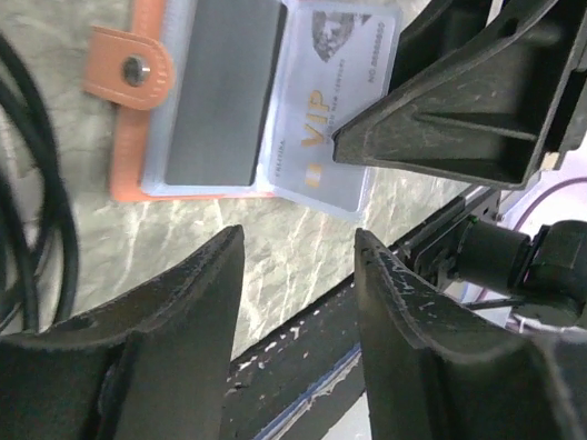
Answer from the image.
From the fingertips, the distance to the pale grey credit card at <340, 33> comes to 10.6 centimetres.
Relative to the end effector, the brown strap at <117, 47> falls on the left.
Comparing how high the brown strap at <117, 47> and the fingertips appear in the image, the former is higher.
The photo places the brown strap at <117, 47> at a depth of 14.8 centimetres.
